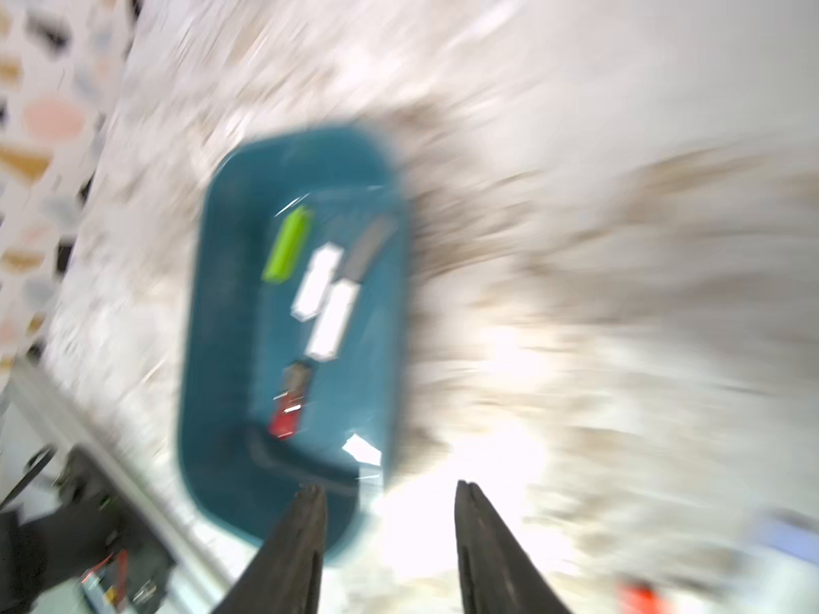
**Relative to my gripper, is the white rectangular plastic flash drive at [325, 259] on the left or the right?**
In the photo, the white rectangular plastic flash drive at [325, 259] is found to the left of the gripper.

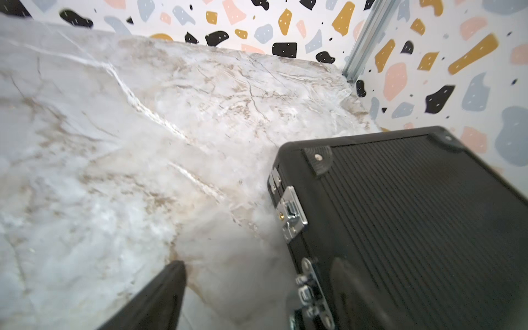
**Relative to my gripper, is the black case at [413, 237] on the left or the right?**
In the photo, the black case at [413, 237] is found to the right of the gripper.

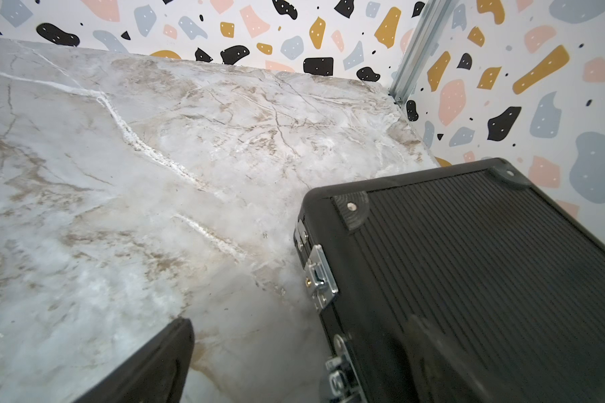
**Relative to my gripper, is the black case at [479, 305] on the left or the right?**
In the photo, the black case at [479, 305] is found to the right of the gripper.

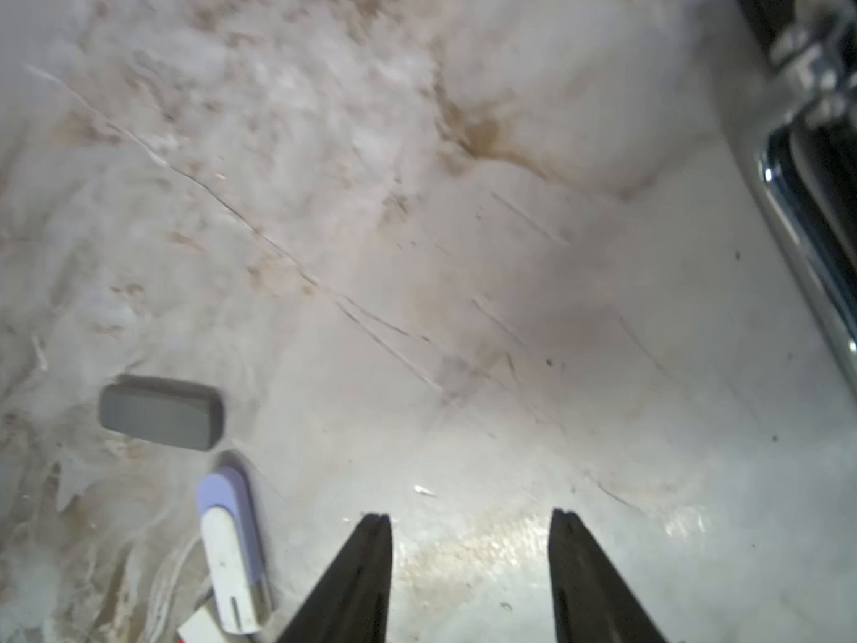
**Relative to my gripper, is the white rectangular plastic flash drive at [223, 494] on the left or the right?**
In the photo, the white rectangular plastic flash drive at [223, 494] is found to the left of the gripper.

